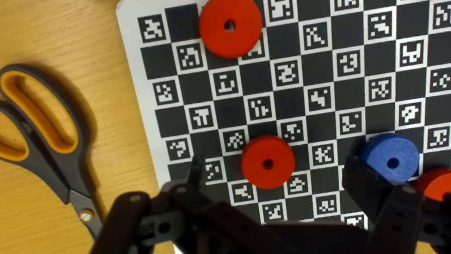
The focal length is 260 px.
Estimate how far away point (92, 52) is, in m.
0.173
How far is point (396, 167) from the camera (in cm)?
17.4
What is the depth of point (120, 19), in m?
0.159
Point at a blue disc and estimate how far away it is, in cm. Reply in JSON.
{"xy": [394, 152], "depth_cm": 17.2}
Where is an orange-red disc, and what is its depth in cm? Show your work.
Location: (255, 157)
Edge pixels: (240, 162), (295, 162)
Apparent size = 295 − 240 = 55 px
Actual size ≈ 3.6 cm
Depth = focal length × actual size ÷ apparent size = 260 × 3.6 ÷ 55 = 17.0 cm
